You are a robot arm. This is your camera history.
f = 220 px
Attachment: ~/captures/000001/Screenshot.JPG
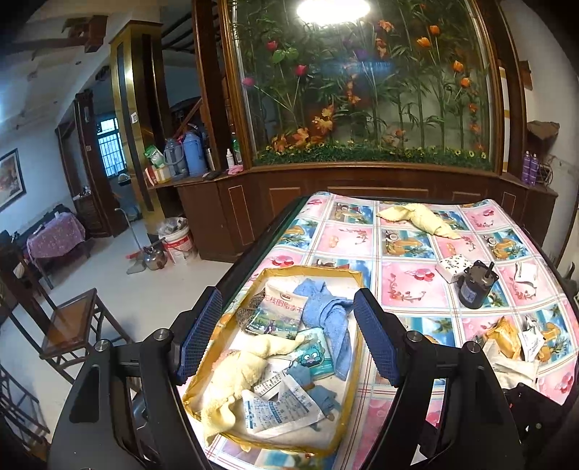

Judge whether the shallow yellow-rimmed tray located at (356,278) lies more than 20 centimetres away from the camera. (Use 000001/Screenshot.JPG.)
yes
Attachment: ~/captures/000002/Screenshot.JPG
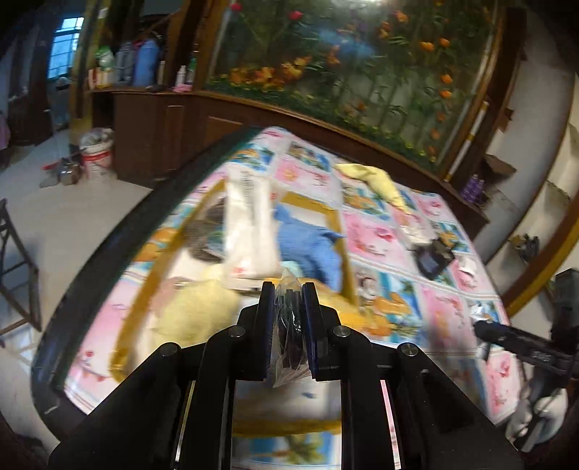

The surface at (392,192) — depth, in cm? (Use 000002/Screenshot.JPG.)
52.7 centimetres
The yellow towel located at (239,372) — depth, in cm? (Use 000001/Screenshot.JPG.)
21.3 centimetres
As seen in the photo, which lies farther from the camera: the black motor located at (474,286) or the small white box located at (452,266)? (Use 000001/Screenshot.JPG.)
the small white box
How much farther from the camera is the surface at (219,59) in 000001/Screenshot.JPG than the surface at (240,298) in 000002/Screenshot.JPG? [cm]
112.8 centimetres
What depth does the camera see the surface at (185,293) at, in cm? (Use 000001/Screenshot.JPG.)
154.6 centimetres
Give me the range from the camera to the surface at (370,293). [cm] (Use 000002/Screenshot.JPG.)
28.7 centimetres
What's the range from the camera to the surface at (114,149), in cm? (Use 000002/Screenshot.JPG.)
123.9 centimetres
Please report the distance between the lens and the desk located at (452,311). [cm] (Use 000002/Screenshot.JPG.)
31.0 centimetres
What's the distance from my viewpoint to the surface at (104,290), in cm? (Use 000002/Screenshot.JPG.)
16.9 centimetres
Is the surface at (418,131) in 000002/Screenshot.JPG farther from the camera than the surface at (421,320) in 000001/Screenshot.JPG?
yes
